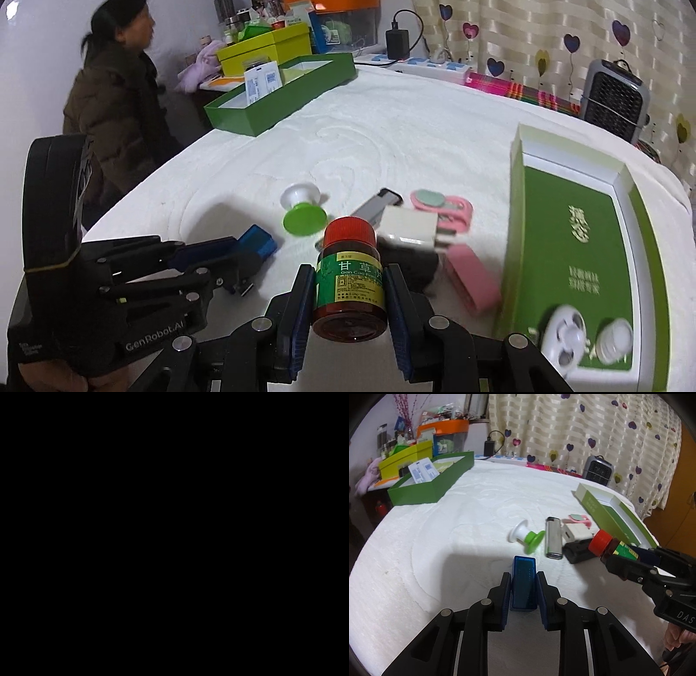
The point at column 541, row 559 lies at roughly 16 centimeters from the camera.
Of the white blanket seen at column 457, row 515 and the point at column 561, row 456, the one sitting further away is the point at column 561, row 456.
Between the long green tray seen at column 429, row 489 and the little blue box seen at column 524, row 583, the greater distance from the camera belongs to the long green tray.
